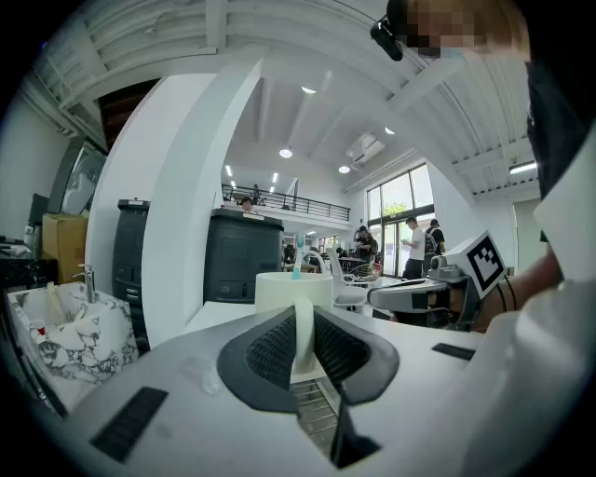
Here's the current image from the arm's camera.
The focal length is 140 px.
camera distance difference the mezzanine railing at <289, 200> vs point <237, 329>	6.3 m
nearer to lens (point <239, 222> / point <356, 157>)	point <239, 222>
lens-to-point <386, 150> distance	4.6 m
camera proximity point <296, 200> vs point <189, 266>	point <189, 266>
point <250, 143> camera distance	5.1 m
